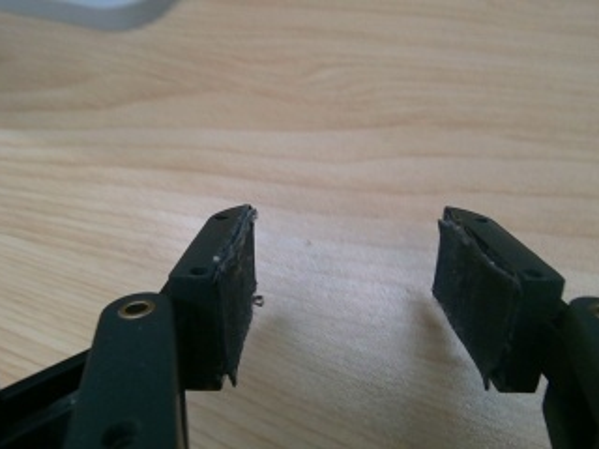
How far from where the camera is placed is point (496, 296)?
73mm

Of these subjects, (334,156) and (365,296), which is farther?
(334,156)

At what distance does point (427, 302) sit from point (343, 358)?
29mm

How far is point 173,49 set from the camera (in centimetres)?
19.1

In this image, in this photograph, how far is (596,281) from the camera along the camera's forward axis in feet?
0.37

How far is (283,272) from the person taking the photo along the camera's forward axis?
0.405 ft

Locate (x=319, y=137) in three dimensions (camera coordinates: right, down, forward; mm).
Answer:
(8, -33, 152)

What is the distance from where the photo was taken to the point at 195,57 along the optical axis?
0.19 metres

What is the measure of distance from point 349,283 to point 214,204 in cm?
5.3

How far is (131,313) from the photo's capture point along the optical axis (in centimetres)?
6.7

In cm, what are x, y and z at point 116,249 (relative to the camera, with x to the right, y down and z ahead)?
(-5.9, 0.8, 13.3)

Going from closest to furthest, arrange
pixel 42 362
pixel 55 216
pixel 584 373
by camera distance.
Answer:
pixel 584 373 < pixel 42 362 < pixel 55 216

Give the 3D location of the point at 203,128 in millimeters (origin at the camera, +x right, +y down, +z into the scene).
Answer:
(-37, -38, 160)

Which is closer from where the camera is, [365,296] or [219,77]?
[365,296]

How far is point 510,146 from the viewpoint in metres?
0.14

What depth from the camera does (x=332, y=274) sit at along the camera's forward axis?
12.2cm

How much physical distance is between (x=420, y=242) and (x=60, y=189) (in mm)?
127

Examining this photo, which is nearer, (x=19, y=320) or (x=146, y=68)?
(x=19, y=320)

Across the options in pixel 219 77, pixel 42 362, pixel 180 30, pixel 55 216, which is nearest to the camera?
pixel 42 362

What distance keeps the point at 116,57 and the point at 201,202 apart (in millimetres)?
101

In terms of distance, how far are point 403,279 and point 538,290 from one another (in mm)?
53

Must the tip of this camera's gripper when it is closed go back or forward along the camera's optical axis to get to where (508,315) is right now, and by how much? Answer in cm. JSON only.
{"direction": "back", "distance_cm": 4.2}

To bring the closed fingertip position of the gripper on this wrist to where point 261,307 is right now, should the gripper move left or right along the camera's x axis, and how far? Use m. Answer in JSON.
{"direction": "left", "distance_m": 0.024}

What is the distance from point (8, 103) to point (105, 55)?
0.05 m

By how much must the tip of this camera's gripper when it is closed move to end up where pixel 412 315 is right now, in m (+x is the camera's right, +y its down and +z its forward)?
(0.019, 0.019, 0.001)

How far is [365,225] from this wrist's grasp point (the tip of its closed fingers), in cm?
2.1

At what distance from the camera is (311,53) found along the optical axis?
0.18 meters
